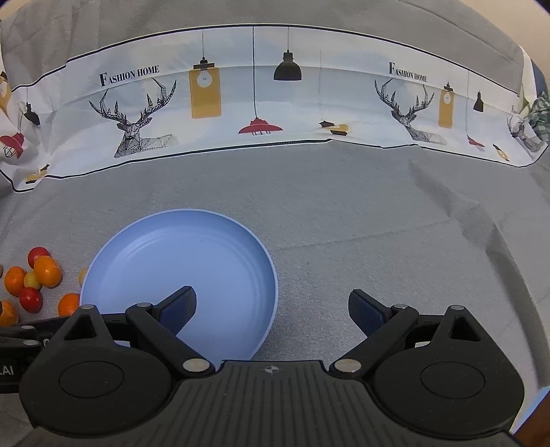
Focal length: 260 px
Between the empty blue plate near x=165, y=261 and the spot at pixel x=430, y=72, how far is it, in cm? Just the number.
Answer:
71.2
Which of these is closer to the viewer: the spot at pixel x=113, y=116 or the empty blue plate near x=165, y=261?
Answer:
empty blue plate near x=165, y=261
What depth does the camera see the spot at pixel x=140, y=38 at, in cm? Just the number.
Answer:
34.2
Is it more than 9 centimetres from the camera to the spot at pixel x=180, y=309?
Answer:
yes
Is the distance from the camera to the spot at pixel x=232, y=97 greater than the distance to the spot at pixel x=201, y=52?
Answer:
yes
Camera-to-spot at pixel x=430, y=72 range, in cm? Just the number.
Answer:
47.2
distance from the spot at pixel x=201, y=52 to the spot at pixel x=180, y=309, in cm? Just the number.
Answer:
48.7
